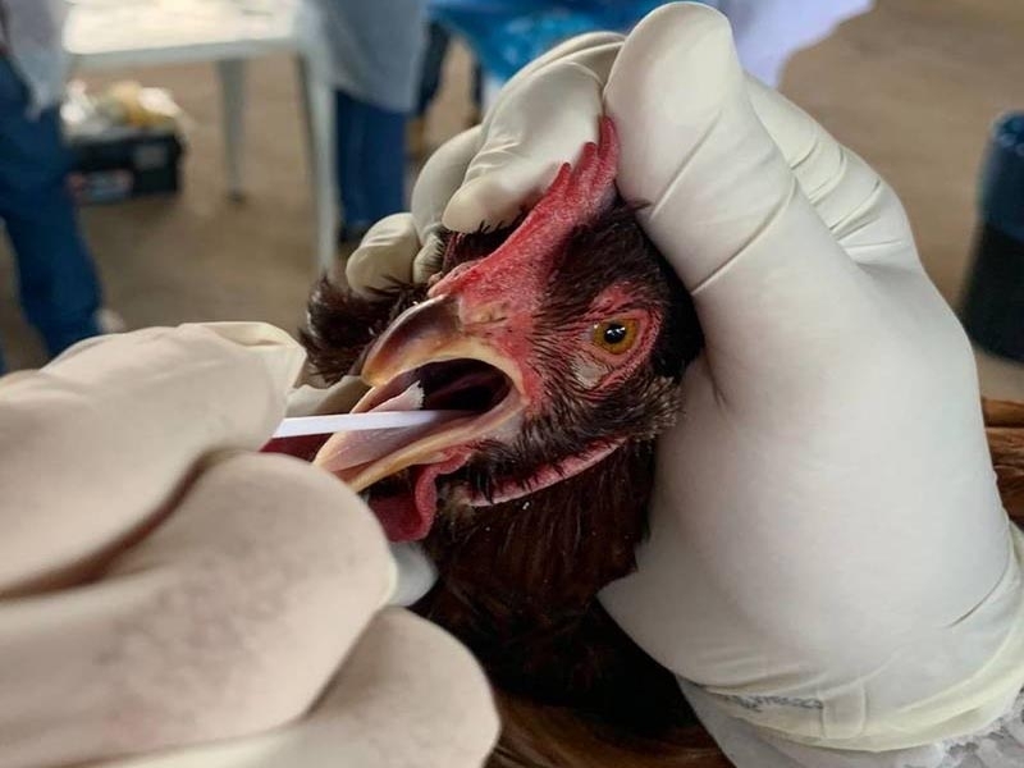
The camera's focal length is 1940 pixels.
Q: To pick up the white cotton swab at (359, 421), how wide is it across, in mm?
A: 3 millimetres.
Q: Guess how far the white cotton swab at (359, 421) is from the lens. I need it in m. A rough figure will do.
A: 0.40 metres.
